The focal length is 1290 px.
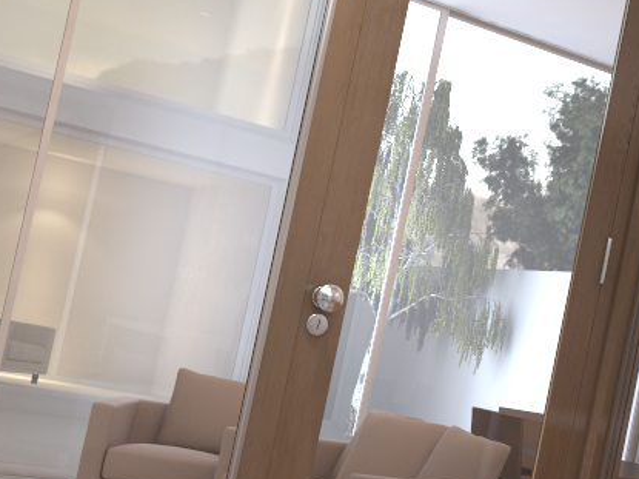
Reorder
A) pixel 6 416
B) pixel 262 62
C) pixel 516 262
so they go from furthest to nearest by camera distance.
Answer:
pixel 516 262 > pixel 262 62 > pixel 6 416

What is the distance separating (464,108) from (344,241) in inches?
20.9

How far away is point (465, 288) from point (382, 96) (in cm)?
60

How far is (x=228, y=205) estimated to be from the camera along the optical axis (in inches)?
139

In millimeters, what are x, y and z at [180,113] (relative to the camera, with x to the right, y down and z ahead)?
(-338, -315, 3493)

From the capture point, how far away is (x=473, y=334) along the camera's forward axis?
12.5 ft

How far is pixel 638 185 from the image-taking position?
3.98 meters

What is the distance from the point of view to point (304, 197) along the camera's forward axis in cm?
360

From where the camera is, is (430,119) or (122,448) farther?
(430,119)

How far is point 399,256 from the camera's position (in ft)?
12.2

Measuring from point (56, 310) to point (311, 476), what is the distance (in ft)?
2.65

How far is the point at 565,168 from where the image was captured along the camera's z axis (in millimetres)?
3917

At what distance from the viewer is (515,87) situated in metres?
3.85

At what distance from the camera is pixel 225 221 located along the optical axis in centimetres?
354

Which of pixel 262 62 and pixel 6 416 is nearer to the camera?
pixel 6 416

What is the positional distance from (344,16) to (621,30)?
920 mm

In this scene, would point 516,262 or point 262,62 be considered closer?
point 262,62

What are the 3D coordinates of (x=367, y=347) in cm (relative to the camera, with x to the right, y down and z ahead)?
(14, 30, 368)

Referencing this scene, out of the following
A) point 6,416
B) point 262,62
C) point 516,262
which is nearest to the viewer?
point 6,416

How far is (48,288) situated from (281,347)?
600 mm

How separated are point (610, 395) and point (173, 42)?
1.65 m

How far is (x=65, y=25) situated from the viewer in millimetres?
3394

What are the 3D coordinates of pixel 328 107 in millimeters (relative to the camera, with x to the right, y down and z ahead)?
(28, -355, 3628)
